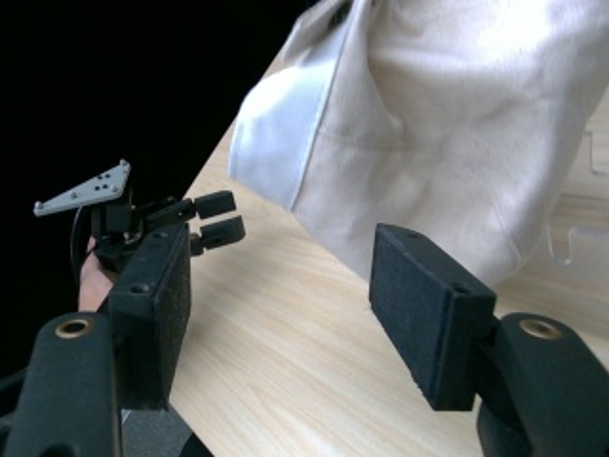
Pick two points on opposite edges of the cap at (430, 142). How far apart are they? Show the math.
Real size ≈ 12.0 cm
Edges: (233, 142), (577, 142)
Size in the image = 577 - 233 = 344 px
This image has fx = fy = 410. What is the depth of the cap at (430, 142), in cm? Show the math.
Distance = focal length × real size / size in the image = 410 × 12.0 / 344 = 14.3 cm
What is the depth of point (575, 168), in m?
0.278
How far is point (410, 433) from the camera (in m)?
0.276
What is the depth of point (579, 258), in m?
0.234
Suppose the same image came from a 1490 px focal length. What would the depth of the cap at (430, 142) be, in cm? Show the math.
Distance = focal length × real size / size in the image = 1490 × 12.0 / 344 = 52.0 cm
